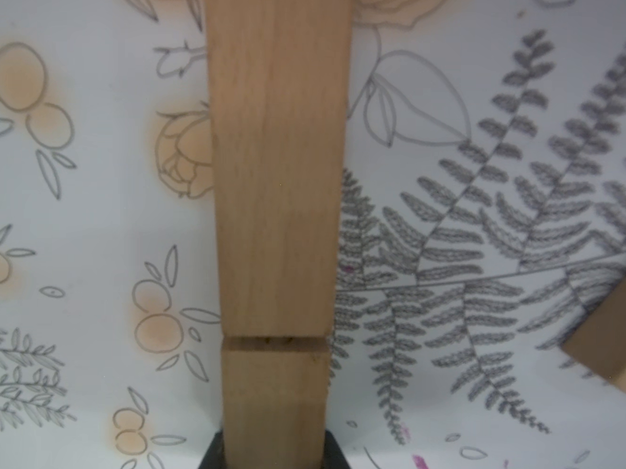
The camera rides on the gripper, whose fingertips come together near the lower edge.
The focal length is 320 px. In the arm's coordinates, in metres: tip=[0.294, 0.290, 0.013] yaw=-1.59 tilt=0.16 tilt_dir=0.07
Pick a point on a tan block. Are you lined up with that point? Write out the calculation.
Tan block: at (274, 389)
Where the gripper would land: (270, 448)
Gap right in the picture ≈ 0.001 m
Gap up in the picture ≈ 0.029 m
Picture right, in the arm's axes = (cos(yaw), sin(yaw)) = (cos(-1.59), sin(-1.59)) = (-0.019, -1.000)
Picture up, in the arm's axes = (-sin(yaw), cos(yaw)) = (1.000, -0.019)
Move = gap right × picture right + gap up × picture up = 0.001 × (-0.019, -1.000) + 0.029 × (1.000, -0.019) = (0.029, -0.002) m
New position = tip + move = (0.294, 0.290) + (0.029, -0.002) = (0.323, 0.288) m
Distance to move = √(0.029² + (-0.002)²) = 0.029 m
Lined up (within 0.02 m)? 0.029 ≥ 0.02, so no
